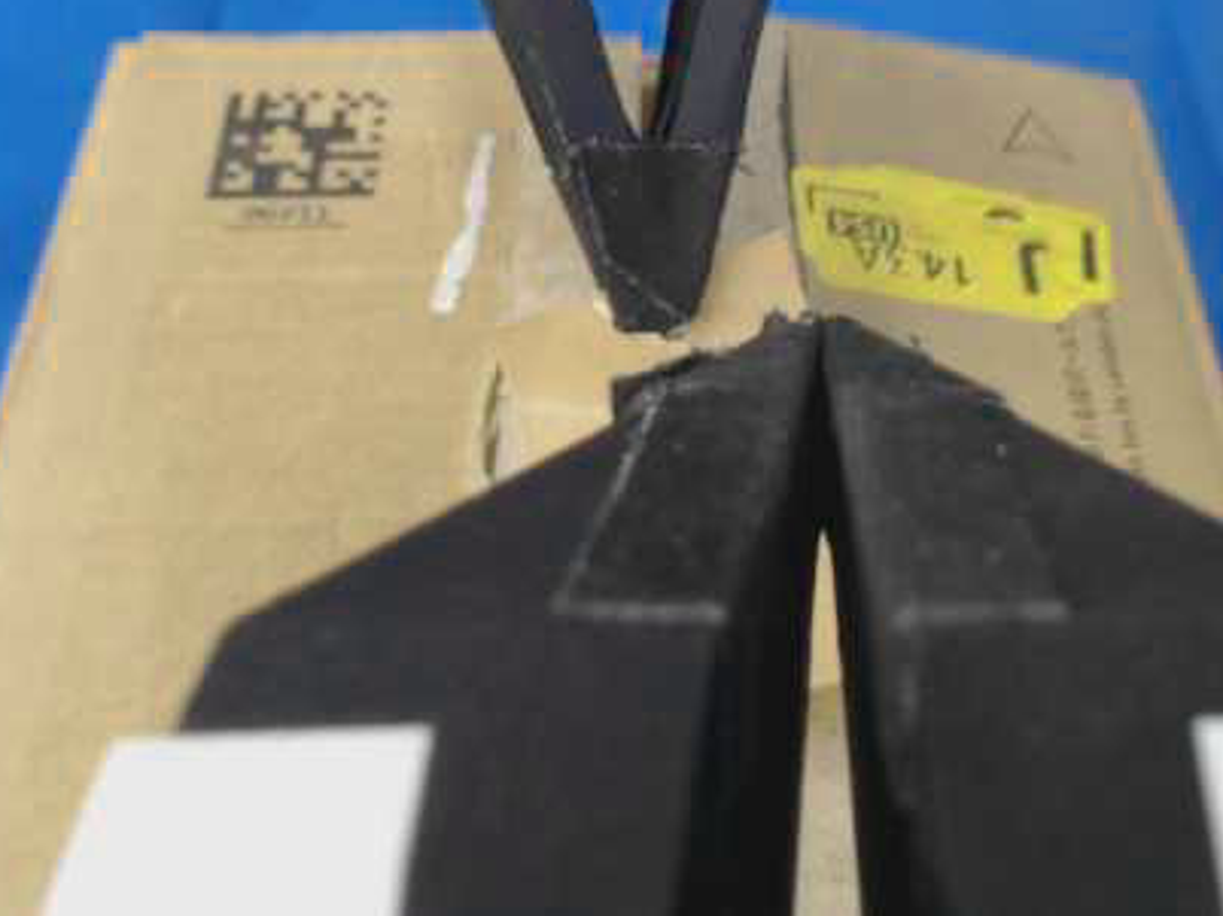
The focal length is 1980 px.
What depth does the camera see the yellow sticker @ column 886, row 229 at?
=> Estimated at 36.0 centimeters.
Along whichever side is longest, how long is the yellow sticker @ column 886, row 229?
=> 6.1 centimeters, roughly.
